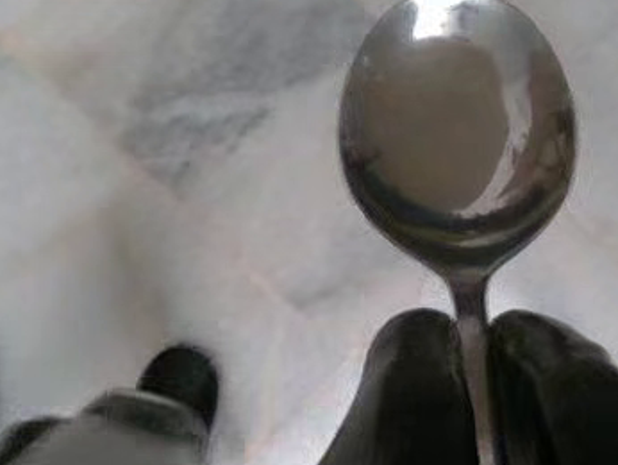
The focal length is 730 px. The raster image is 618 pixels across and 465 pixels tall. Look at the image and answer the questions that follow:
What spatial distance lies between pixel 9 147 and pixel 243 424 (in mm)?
327

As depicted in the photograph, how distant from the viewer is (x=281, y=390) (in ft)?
2.11

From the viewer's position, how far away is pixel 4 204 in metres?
0.67

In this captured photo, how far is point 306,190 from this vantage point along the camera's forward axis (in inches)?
26.27

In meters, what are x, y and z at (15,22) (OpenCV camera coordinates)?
(-0.267, -0.190, 0.695)

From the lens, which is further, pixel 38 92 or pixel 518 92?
pixel 38 92

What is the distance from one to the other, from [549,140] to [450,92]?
0.02 metres

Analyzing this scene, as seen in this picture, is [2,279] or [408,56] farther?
[2,279]

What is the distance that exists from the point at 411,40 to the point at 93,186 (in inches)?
23.55

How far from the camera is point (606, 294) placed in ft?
2.12

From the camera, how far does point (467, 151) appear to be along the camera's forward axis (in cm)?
11.1

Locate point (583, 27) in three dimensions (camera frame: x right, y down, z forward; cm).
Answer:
(26.2, -19.5, 68.5)

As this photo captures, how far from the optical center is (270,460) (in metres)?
0.63

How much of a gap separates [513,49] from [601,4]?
25.95 inches

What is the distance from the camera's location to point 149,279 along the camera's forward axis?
0.66 metres

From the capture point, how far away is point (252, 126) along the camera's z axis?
67.7 cm

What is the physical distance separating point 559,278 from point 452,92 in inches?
22.90

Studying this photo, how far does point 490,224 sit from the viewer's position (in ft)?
0.36

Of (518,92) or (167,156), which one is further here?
(167,156)

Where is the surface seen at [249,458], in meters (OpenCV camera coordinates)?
(-0.053, 0.200, 0.634)

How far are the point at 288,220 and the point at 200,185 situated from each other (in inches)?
3.38
